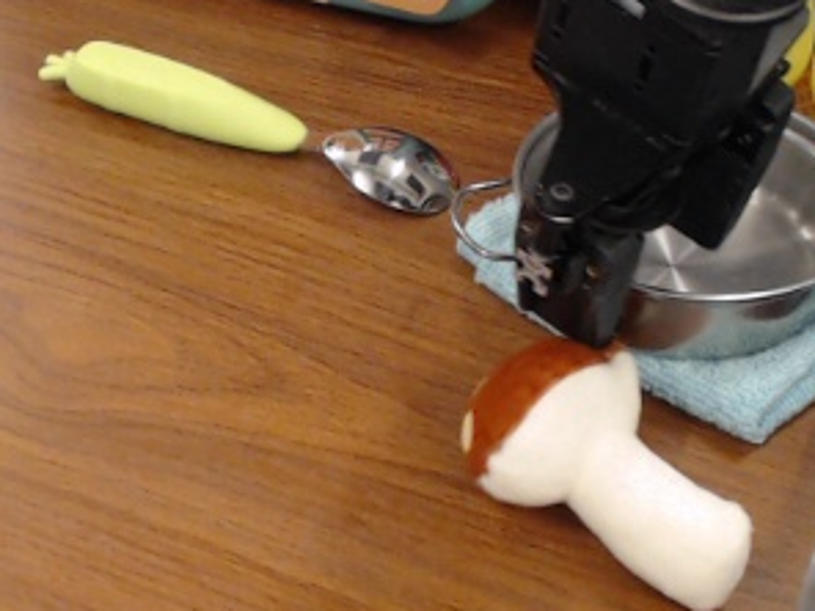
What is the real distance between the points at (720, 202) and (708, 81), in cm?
8.1
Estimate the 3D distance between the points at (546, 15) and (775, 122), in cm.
7.1
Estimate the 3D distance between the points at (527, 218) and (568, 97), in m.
0.030
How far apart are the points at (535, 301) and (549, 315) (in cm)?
0.5
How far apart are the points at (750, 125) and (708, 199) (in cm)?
3.1
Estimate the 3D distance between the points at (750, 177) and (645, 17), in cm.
8.2
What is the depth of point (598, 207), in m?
0.394
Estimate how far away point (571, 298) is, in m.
0.425
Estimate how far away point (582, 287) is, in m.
0.404
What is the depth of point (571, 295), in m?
0.424
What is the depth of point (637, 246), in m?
0.399
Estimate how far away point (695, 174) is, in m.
0.450
